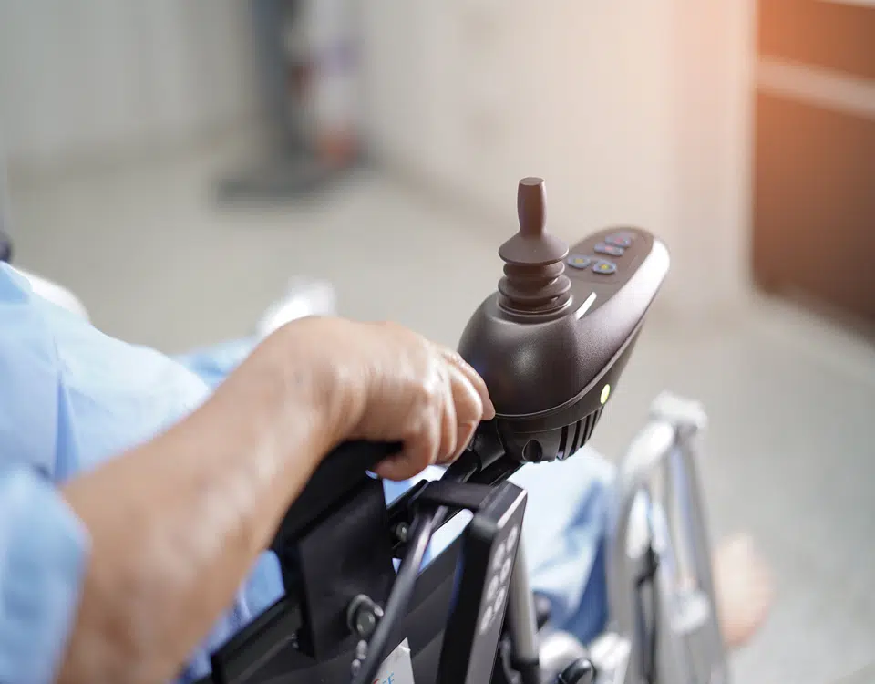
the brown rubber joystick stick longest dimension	6.9 cm
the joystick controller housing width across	8.0 cm
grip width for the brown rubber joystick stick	3.3 cm
